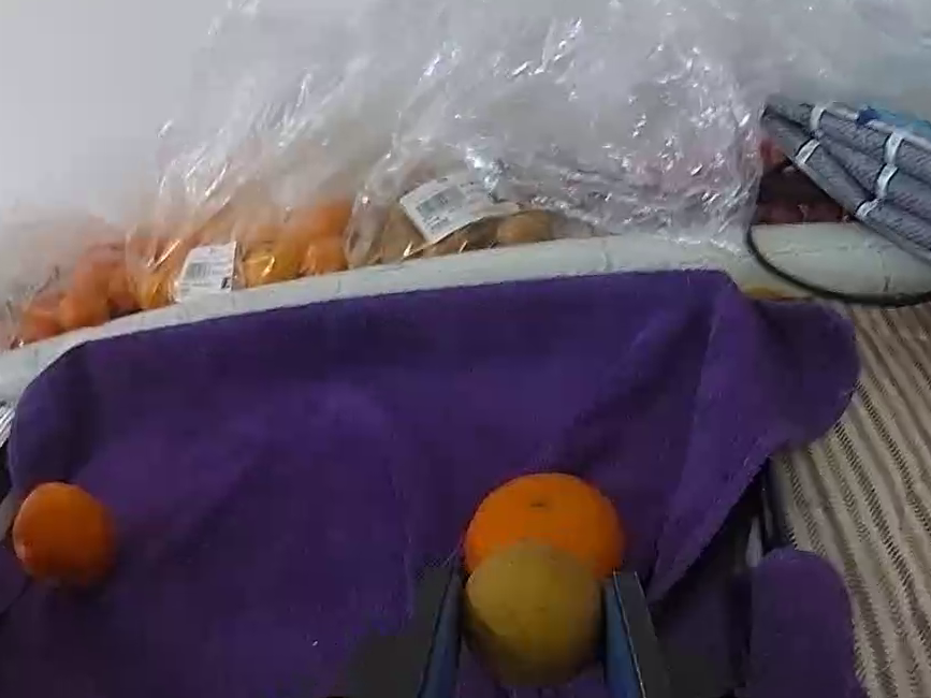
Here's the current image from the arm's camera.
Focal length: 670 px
<question>Could you check if the yellow-green fruit at (532, 599) is to the left or right of the towel at (281, 468) in this image?</question>
<answer>right</answer>
<question>Is the yellow-green fruit at (532, 599) too wide for the robot's fingers, which open to 50 mm?</question>
<answer>no</answer>
<question>The orange at (550, 507) is the destination. Which way should the towel at (281, 468) be pushed: left or right?</question>
<answer>right</answer>
<question>compared to the towel at (281, 468), is the yellow-green fruit at (532, 599) closer to or farther from the camera?</question>
<answer>closer</answer>
<question>To be at the yellow-green fruit at (532, 599), must the orange at (550, 507) go farther from the camera or closer to it?</question>
<answer>closer</answer>
<question>Image-space vertical direction needed to move the towel at (281, 468) onto the yellow-green fruit at (532, 599): up or down?</question>
<answer>down</answer>
